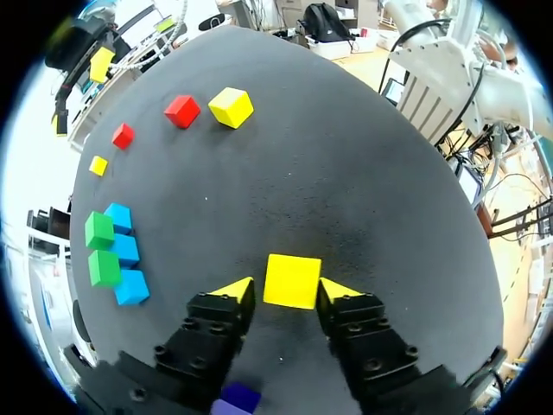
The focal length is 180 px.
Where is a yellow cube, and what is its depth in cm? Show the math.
Pixel: (293, 280)
Edge pixels: (265, 278), (317, 284)
Size in pixels = √((317 - 265)² + (284 - 278)²) = 52 px
Real size ≈ 2.8 cm
Distance from the camera = focal length · real size / size in pixels = 180 · 2.8 / 52 = 9.7 cm
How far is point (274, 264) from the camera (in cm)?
9.7
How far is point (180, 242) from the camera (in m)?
0.148
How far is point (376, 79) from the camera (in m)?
1.132
